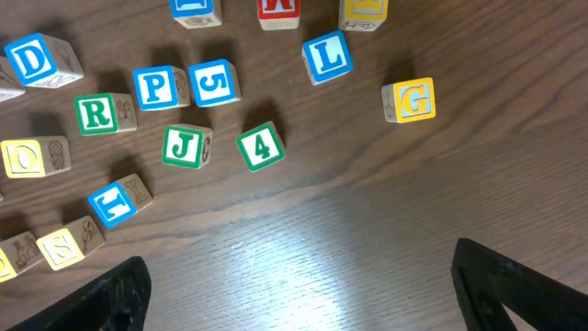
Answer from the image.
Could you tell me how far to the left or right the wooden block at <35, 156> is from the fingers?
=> left: 20.1 cm
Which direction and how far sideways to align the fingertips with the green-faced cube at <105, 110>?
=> left: 14.2 cm
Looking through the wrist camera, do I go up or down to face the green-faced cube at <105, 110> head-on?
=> up
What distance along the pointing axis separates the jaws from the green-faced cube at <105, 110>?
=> 14.8 cm
